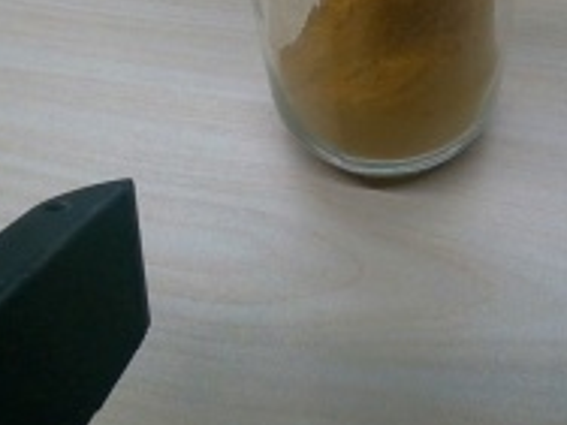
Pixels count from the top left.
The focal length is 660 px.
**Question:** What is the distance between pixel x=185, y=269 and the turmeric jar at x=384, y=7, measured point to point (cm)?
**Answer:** Roughly 7.4 cm

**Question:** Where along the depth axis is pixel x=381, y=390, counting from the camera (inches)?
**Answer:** Roughly 5.1 in

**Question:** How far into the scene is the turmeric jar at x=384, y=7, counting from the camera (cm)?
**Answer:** Roughly 10.8 cm

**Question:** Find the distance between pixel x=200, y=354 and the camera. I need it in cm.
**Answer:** Roughly 14.0 cm

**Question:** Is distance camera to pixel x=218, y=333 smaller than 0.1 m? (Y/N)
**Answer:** N

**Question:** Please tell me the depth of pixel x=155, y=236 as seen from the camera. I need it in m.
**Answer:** Roughly 0.157 m

